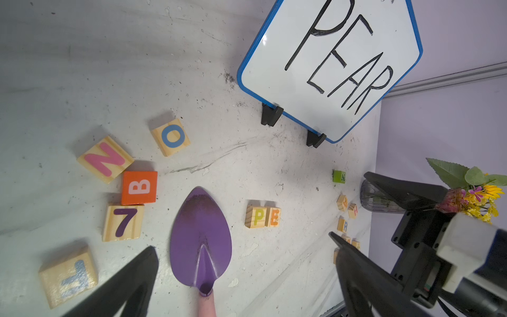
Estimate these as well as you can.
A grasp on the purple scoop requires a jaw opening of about 7.8 centimetres.
